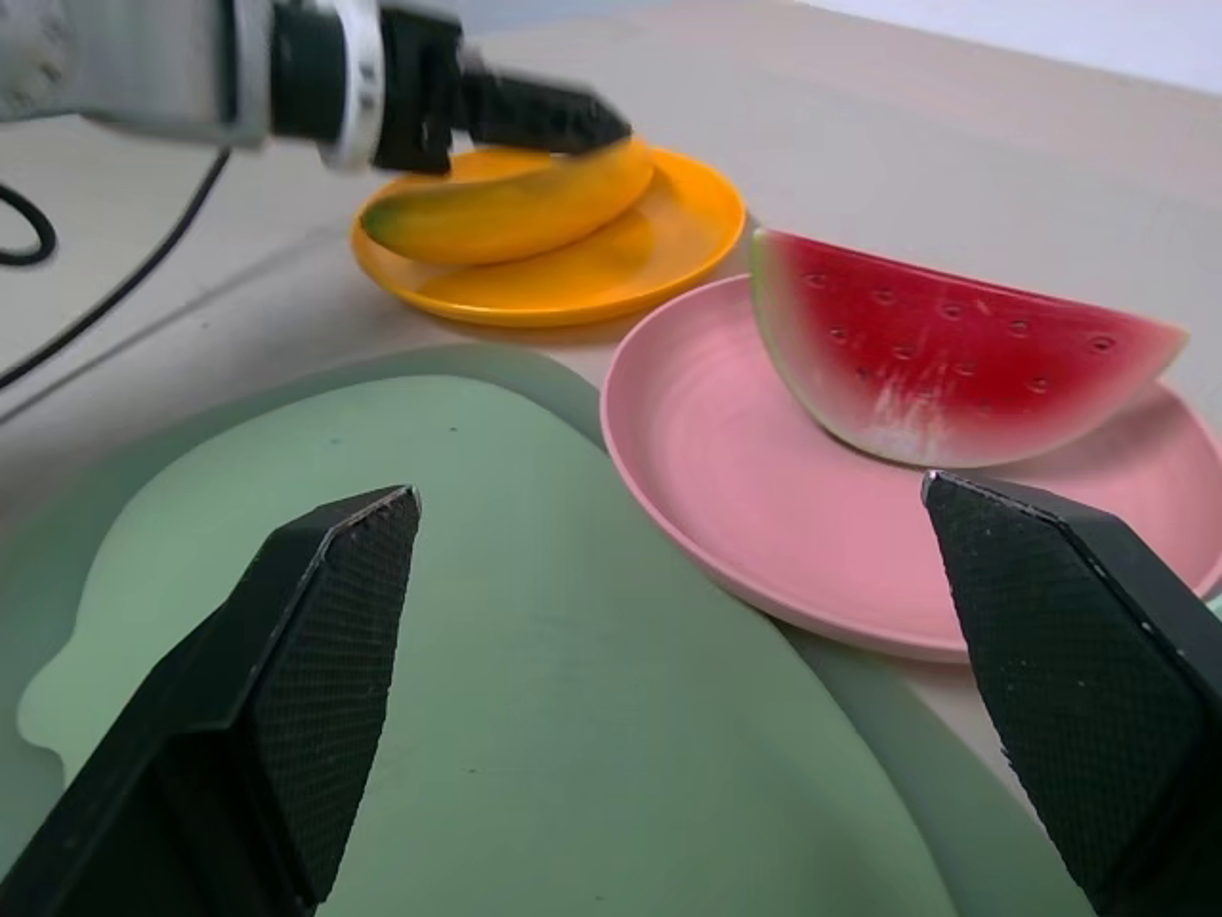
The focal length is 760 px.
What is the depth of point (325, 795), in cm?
7.0
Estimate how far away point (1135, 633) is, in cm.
6.4
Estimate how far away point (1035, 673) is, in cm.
7.7
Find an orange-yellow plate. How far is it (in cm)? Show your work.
Location: (663, 247)
Opposite edges: (388, 292), (743, 207)
Size in pixels = sqrt((743 - 388)**2 + (292 - 207)**2) = 365 px
Actual size ~ 17.8 cm
Depth = focal length * actual size / size in pixels = 760 * 17.8 / 365 = 37.1 cm
